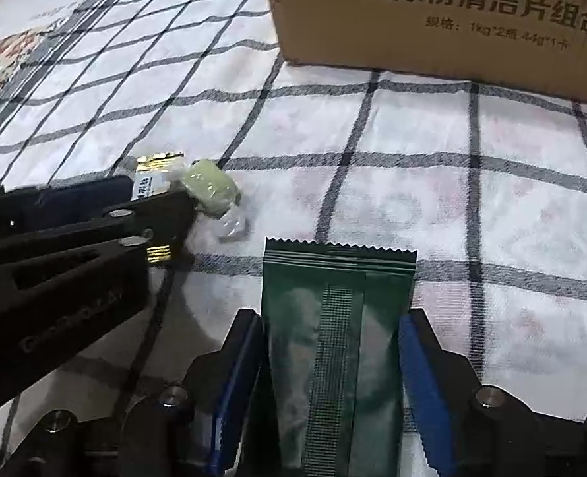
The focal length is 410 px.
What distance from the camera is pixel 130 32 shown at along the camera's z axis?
0.303 m

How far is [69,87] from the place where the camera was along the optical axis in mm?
273

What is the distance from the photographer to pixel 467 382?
8.1 centimetres

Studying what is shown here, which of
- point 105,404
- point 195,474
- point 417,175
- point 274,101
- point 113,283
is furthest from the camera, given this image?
point 274,101

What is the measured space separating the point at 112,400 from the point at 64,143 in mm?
174

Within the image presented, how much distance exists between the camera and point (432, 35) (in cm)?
17.4

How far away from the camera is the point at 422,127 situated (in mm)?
180

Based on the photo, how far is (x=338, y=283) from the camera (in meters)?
0.125

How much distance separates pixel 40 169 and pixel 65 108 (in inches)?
2.40

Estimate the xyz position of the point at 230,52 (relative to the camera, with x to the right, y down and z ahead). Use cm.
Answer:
(-4.3, -12.0, 24.4)

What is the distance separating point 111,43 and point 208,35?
0.106 metres

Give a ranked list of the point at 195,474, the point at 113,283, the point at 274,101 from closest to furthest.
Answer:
the point at 195,474 → the point at 113,283 → the point at 274,101

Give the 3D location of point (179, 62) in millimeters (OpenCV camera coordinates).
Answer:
(-80, -118, 252)

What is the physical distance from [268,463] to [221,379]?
0.122 feet

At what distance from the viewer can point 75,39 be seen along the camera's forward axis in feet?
1.086

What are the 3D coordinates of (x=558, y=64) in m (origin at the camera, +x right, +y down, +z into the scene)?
(0.131, -0.086, 0.157)

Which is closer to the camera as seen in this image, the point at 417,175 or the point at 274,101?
the point at 417,175

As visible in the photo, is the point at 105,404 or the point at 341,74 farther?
the point at 341,74

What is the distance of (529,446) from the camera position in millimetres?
58

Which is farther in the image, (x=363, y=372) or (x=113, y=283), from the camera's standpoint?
(x=363, y=372)

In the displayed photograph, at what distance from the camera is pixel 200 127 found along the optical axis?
0.209 m

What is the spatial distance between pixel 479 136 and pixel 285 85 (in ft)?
0.353

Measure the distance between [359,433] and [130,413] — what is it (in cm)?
6.4
